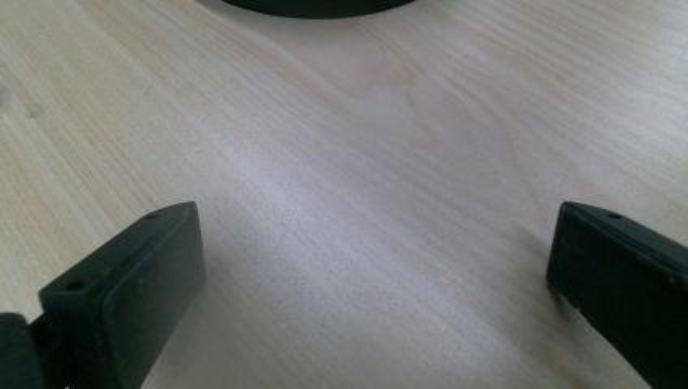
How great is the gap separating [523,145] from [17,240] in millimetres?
155

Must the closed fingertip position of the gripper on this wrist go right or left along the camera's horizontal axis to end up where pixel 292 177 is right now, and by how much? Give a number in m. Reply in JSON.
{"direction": "left", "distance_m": 0.024}

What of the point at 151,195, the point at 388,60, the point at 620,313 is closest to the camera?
the point at 620,313

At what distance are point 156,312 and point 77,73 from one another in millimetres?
113

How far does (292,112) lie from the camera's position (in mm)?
121

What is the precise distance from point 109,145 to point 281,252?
0.231ft

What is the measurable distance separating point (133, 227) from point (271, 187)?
0.043m

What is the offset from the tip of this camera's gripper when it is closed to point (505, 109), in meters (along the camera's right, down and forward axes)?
(0.046, -0.035, 0.007)

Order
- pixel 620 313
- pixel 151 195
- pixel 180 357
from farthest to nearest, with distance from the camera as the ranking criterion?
pixel 151 195 → pixel 180 357 → pixel 620 313

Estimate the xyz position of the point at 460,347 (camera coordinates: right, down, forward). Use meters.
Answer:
(0.029, 0.038, 0.087)

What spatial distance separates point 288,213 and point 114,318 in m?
0.055

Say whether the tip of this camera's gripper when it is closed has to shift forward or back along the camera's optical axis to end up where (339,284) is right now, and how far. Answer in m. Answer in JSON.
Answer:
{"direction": "back", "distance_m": 0.018}

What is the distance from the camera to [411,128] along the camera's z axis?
11.7 cm

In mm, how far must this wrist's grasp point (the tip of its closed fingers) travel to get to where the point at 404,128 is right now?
31

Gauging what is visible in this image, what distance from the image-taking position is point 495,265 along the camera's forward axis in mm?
96

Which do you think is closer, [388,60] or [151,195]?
[151,195]

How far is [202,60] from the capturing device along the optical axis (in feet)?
0.434

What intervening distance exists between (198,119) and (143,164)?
2.3 centimetres

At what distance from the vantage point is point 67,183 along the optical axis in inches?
4.31

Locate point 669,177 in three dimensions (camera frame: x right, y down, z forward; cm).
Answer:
(10.0, -0.5, 10.7)

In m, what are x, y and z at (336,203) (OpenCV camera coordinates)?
(-0.002, 0.003, 0.105)

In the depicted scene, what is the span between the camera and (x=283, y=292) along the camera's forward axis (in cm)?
9.4

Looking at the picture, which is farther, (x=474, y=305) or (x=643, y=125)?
(x=643, y=125)

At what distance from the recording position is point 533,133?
11.5 cm

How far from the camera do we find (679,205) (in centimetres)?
10.3

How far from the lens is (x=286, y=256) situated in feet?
0.322
